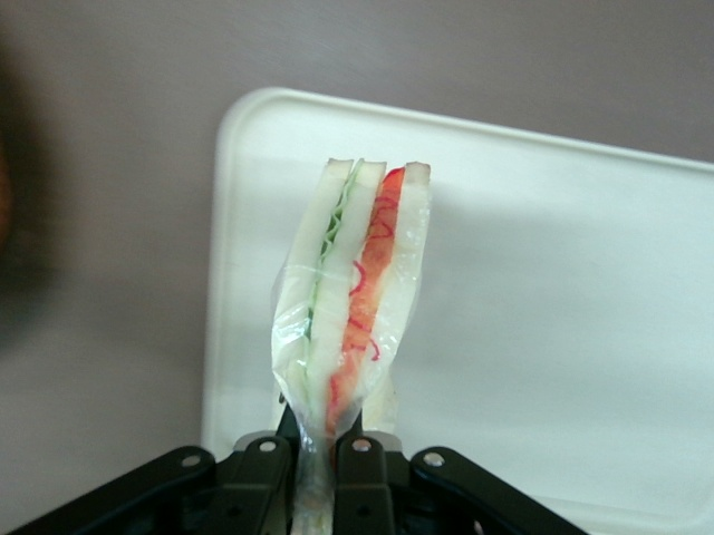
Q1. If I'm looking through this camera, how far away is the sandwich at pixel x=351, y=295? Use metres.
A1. 0.134m

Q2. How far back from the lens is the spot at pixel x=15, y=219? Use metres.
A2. 0.264m

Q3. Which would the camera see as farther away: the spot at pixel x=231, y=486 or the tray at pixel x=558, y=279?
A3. the tray at pixel x=558, y=279

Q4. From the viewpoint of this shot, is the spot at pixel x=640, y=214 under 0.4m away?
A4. yep

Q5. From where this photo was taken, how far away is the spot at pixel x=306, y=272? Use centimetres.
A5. 13.8cm

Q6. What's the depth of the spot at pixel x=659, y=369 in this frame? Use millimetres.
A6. 285mm

